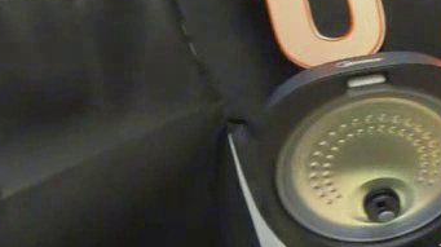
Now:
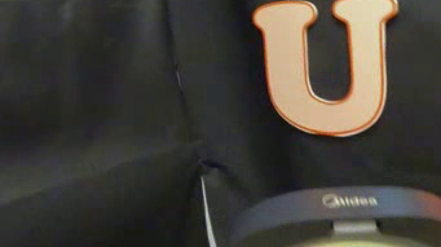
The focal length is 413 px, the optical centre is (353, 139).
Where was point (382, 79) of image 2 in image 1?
[378, 8]
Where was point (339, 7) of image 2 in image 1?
out of view
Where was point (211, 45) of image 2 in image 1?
[217, 13]
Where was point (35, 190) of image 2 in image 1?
[78, 159]
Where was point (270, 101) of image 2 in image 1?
[281, 49]
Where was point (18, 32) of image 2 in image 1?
[39, 22]
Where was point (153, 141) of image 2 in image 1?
[179, 106]
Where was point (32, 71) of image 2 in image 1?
[58, 54]
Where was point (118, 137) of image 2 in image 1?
[147, 105]
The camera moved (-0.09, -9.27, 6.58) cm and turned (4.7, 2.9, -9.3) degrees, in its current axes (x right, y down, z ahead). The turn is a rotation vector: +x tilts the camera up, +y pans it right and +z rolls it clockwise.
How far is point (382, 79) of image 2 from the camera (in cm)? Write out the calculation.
In image 1: (378, 8)
Lens distortion: too large to triangulate
Depth by eye: about 76.9 cm
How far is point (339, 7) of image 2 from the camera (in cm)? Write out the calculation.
In image 1: out of view, so can't triangulate
Depth by eye: about 78.0 cm
